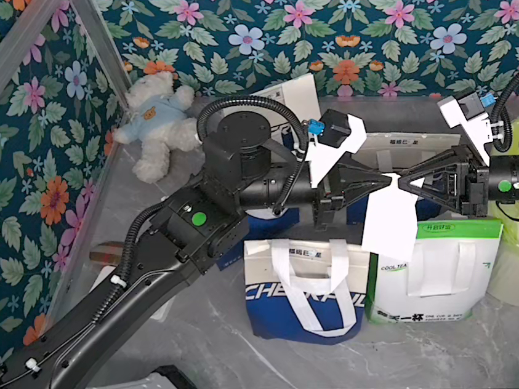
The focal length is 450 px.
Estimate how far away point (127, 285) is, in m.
0.439
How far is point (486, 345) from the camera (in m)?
0.834
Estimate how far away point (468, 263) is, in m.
0.725
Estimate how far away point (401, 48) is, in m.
1.145
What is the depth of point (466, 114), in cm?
53.6
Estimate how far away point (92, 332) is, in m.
0.416
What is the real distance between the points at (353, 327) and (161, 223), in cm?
37.5
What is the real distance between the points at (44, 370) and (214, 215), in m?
0.198
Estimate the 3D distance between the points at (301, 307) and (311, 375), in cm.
19.1
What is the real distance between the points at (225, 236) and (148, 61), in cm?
83.1
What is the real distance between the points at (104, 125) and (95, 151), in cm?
7.4
